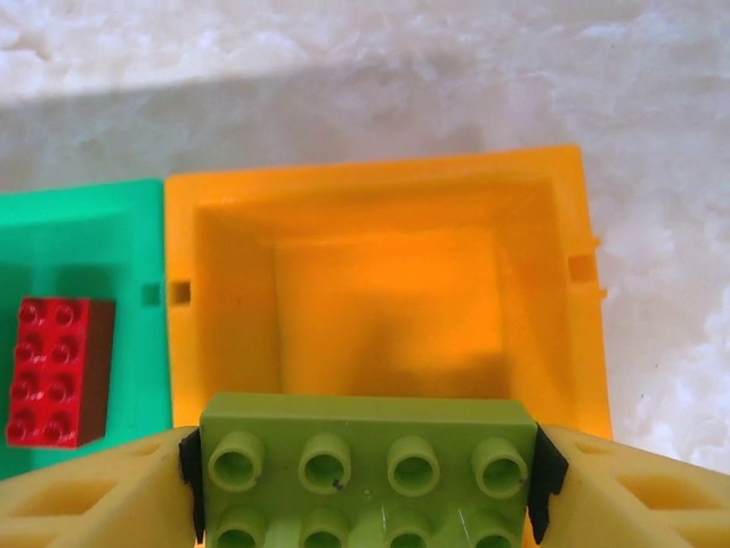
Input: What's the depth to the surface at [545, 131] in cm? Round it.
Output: 20 cm
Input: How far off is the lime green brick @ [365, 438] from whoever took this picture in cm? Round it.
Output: 8 cm
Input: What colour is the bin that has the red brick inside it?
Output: The bin with the red brick inside is green.
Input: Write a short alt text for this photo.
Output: A robot gripper holds a green toy brick by an orange bin, with a red brick in a green bin to the left.
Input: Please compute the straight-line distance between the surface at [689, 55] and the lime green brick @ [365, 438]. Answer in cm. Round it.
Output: 22 cm
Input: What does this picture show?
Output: It shows a close-up view of a gripper with yellowish fingers holding a studded green brick near an empty-looking orange bin, beside a green bin with a red brick in it, on a pale mottled surface.
